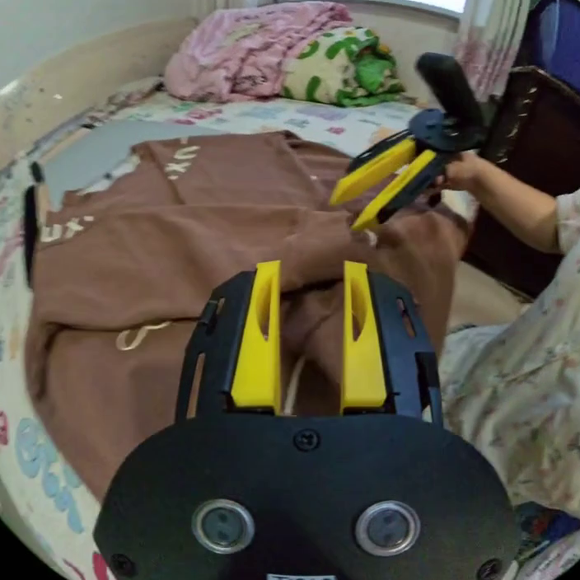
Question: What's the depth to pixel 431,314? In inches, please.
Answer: 11.0 inches

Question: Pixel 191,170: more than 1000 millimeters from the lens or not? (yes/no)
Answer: No

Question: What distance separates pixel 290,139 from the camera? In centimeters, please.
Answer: 54.7 centimeters

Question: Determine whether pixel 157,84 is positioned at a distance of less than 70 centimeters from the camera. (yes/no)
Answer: No

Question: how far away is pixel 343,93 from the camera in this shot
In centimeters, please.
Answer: 80.9 centimeters

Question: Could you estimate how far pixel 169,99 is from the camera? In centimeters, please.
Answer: 108.9 centimeters

